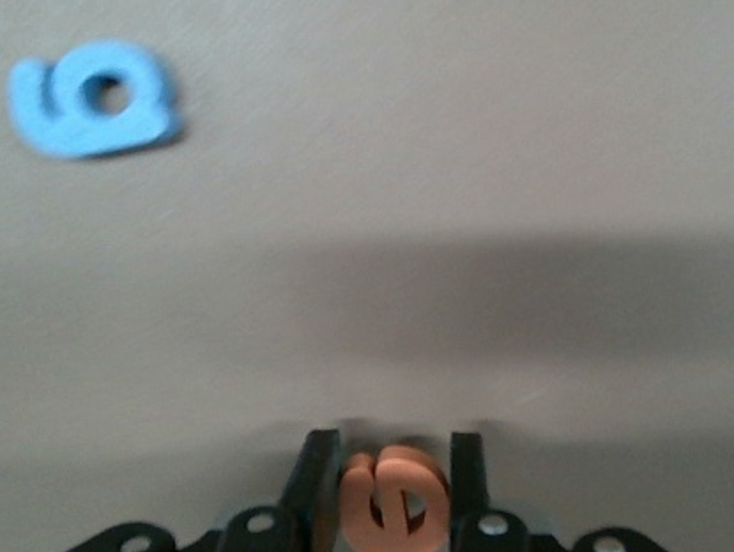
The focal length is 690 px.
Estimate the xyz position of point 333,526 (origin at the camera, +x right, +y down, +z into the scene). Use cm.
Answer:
(-0.7, 5.6, 15.9)

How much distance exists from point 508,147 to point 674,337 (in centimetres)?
6.4

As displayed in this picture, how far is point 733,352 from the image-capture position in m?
0.17

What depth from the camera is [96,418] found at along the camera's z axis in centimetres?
18.0

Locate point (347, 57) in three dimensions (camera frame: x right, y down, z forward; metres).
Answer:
(-0.005, -0.052, 0.162)

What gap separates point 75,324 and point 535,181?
118mm

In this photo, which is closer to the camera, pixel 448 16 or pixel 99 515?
pixel 448 16

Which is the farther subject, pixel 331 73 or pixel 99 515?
pixel 99 515

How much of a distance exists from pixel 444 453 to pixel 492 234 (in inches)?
2.24

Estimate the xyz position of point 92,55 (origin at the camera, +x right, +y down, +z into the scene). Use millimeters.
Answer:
(-62, -50, 158)

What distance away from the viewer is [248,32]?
0.16 m

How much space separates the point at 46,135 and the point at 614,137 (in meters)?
0.13

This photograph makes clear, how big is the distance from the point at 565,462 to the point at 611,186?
71mm

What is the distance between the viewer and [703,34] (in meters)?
0.15

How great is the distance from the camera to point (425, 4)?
0.16 m

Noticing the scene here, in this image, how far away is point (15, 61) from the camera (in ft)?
0.55

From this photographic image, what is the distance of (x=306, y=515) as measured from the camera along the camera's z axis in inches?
5.15

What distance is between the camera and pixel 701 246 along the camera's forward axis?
6.40 inches

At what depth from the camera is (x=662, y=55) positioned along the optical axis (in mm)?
156
